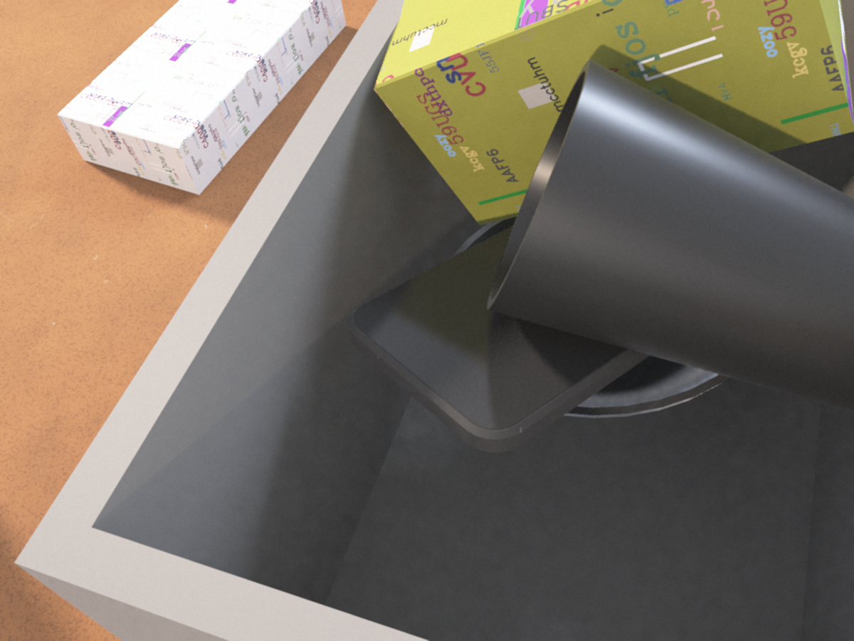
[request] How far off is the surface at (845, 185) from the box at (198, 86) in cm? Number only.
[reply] 35.7
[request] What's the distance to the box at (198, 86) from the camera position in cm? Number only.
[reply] 49.3
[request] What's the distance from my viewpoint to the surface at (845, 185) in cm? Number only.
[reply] 37.5
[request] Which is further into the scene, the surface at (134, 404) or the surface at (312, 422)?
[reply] surface at (312, 422)
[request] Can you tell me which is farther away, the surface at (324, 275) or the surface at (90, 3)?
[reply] surface at (90, 3)
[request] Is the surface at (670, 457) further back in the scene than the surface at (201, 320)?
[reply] yes
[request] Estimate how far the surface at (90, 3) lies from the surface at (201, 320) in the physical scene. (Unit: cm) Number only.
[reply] 53.4
